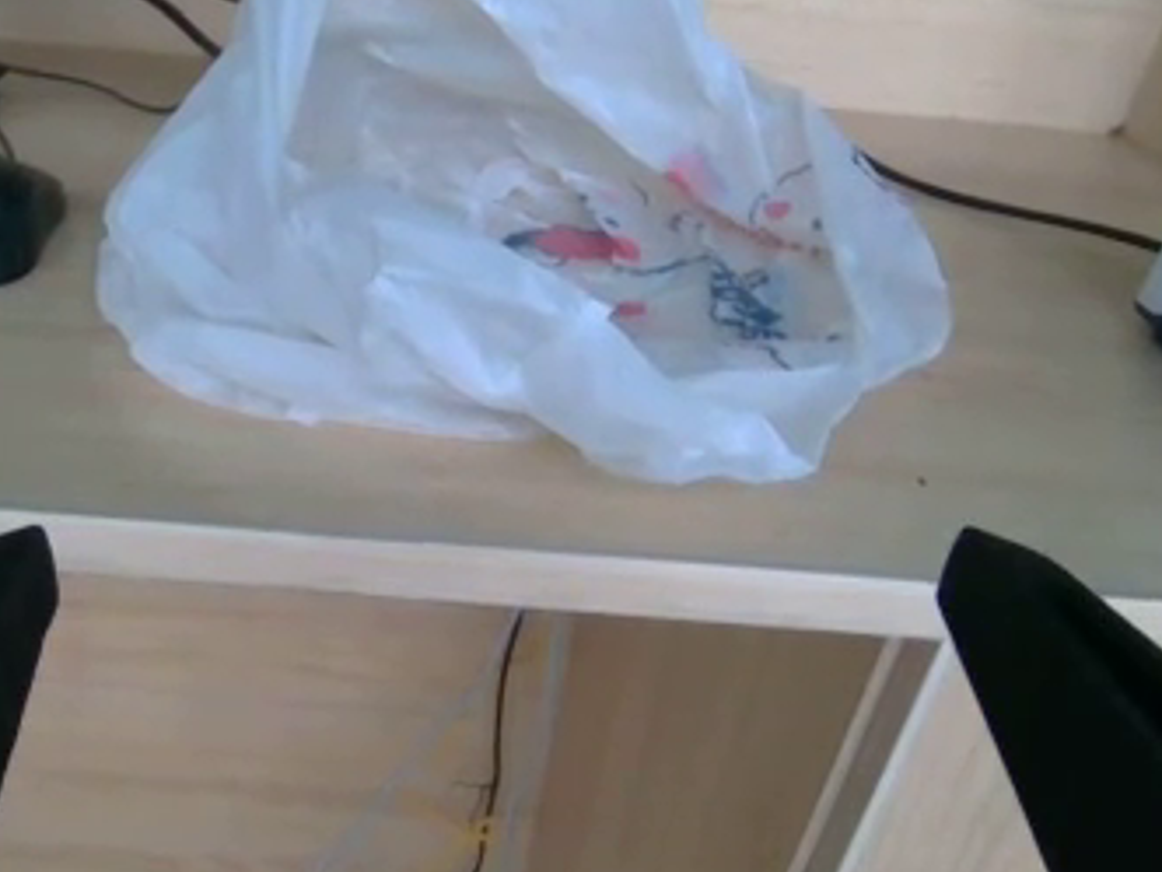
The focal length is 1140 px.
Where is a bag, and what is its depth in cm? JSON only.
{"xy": [526, 201], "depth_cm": 49.9}
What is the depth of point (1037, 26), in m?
0.67
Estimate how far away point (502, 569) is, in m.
0.30
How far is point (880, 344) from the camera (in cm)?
36.4
